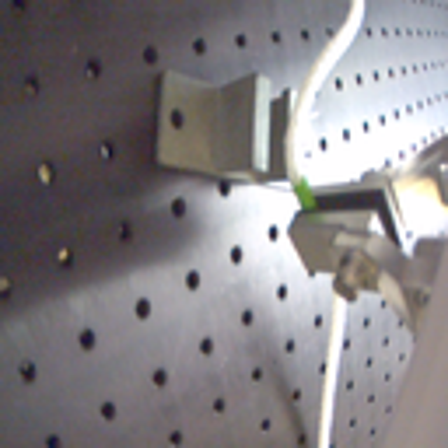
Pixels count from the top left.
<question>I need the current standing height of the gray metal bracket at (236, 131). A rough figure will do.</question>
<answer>around 0.03m</answer>
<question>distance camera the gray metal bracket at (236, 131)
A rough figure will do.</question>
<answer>around 0.15m</answer>
